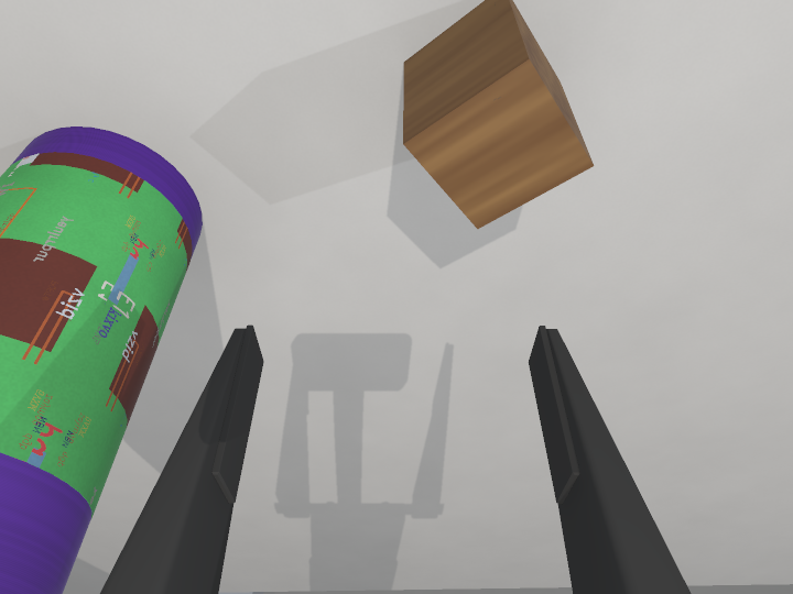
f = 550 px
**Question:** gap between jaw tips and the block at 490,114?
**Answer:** 2.2 inches

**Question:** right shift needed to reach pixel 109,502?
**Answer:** no

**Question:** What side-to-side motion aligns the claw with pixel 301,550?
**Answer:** 3.3 inches to the left

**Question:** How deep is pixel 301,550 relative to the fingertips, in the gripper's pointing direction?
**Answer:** 3.4 inches

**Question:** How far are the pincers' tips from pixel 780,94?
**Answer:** 5.6 inches

